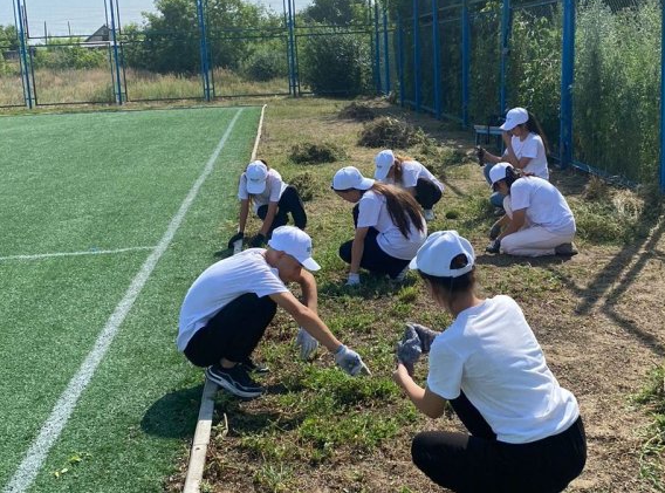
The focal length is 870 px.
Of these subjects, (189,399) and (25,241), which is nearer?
(189,399)

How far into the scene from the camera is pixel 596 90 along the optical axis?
11.5 metres

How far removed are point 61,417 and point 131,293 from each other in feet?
8.19

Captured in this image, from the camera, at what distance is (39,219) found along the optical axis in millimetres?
10613

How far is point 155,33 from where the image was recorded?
32286mm

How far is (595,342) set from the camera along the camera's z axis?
5.60 m

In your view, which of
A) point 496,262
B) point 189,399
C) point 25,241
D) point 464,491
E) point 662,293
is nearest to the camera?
point 464,491

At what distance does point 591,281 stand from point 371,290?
179 cm

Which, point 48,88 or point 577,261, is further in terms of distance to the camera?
point 48,88

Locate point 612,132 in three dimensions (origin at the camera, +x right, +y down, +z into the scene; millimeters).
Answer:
(3595, -1457, 11008)

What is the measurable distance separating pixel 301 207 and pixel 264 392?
382 centimetres

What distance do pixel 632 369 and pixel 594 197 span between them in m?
5.36

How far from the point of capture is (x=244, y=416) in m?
4.83

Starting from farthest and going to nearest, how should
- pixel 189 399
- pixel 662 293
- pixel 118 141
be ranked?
1. pixel 118 141
2. pixel 662 293
3. pixel 189 399

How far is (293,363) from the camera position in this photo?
556 cm

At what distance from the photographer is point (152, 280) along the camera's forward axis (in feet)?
25.1

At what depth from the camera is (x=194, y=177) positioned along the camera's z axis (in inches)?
537

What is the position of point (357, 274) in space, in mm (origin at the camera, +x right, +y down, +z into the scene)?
(209, 233, 7171)

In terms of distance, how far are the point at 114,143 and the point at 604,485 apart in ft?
54.8

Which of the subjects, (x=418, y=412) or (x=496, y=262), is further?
(x=496, y=262)

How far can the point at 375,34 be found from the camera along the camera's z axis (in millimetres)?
32814

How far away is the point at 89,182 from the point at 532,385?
11235 mm

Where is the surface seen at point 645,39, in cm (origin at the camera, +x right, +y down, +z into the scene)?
(380, -251, 1040)
